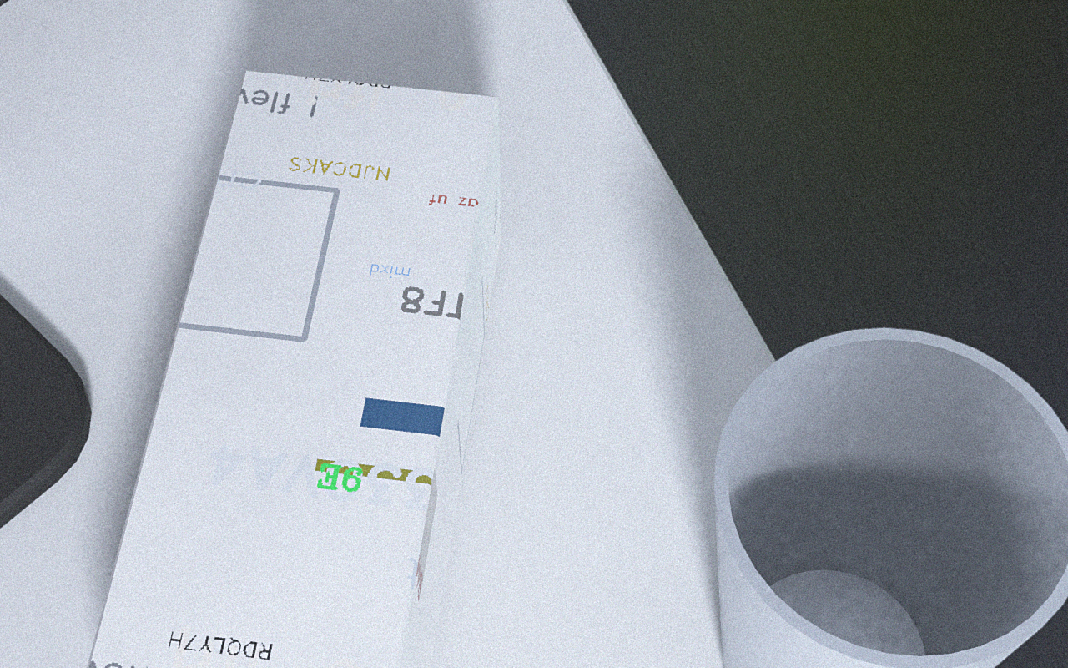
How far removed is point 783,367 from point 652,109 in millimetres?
980

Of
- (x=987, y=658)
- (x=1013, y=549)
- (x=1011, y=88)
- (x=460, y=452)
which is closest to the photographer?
(x=987, y=658)

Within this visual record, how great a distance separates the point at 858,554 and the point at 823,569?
1.3cm

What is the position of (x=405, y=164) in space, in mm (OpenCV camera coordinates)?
(-34, -45, 482)

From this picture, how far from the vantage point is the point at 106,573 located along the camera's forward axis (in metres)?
0.50

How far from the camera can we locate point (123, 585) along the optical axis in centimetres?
42.1

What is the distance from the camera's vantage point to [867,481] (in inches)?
18.01

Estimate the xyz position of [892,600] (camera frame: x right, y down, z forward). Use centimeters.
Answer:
(9.8, 7.3, 49.0)

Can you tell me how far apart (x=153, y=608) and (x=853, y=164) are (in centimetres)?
100.0

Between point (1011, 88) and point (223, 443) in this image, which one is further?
point (1011, 88)

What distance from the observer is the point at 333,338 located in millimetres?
455

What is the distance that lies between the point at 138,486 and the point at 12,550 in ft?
0.29

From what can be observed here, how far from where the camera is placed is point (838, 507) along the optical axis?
468mm

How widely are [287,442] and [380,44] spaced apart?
0.639ft

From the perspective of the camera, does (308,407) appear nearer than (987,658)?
No

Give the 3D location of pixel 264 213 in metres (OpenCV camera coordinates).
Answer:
(-0.071, -0.032, 0.474)

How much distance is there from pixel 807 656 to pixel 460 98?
18.8 centimetres

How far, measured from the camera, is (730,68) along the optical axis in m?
1.39

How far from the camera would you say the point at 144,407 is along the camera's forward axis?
20.62 inches

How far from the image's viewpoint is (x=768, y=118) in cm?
136.5

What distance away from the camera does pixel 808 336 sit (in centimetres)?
127.0

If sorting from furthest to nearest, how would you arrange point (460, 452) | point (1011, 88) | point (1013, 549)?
point (1011, 88)
point (460, 452)
point (1013, 549)
